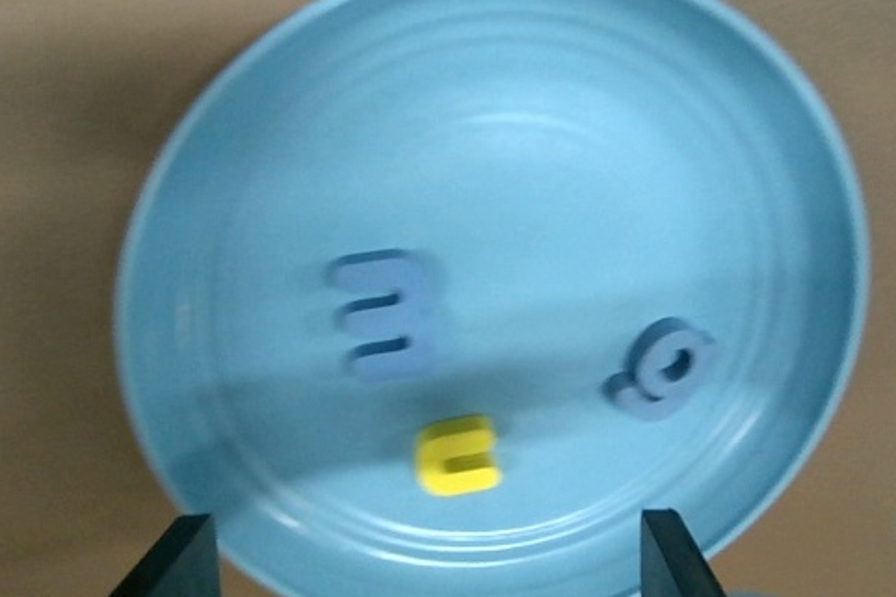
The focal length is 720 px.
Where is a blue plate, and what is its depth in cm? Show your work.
Location: (530, 192)
Edges: (163, 481), (821, 100)
Size in the image = √((821 − 163)² + (481 − 100)²) = 760 px
True size ≈ 19.4 cm
Distance = focal length × true size / size in the image = 720 × 19.4 / 760 = 18.4 cm
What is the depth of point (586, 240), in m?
0.20
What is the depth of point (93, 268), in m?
0.19
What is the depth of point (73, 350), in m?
0.20
